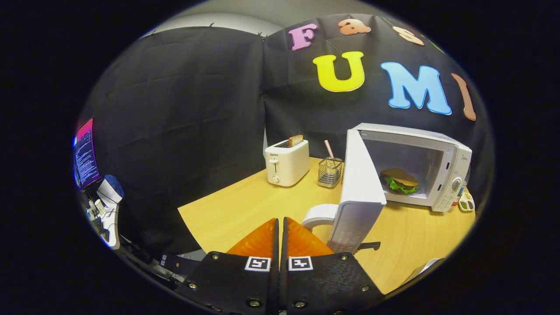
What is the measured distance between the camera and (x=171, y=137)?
0.578m

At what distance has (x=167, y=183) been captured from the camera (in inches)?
23.73

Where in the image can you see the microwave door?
[358,192]

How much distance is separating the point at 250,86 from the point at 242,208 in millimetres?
891

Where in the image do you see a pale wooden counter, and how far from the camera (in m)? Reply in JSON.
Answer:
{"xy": [236, 205], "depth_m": 0.442}

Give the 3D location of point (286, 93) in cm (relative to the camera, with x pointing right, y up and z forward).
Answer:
(1.9, 52.9, 85.1)

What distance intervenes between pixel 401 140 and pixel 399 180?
0.138 meters

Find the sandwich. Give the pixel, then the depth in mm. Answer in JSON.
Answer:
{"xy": [399, 180], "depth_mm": 314}

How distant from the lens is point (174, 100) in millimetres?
530

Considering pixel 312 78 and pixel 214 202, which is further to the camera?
pixel 312 78

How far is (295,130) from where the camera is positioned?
0.908 m

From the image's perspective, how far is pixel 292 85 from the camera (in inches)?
31.63

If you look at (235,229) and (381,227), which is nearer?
(381,227)

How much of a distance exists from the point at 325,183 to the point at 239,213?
0.323 m

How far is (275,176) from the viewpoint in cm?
52.8

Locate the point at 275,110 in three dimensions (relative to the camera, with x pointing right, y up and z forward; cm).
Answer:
(-6.1, 43.2, 95.3)

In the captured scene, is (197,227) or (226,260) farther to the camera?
(197,227)

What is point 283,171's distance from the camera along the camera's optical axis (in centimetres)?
50.9

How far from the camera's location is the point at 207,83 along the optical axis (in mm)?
630

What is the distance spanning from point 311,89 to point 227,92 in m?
0.517

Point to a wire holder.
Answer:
(330,172)

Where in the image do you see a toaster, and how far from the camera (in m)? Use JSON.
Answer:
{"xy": [286, 162], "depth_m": 0.493}
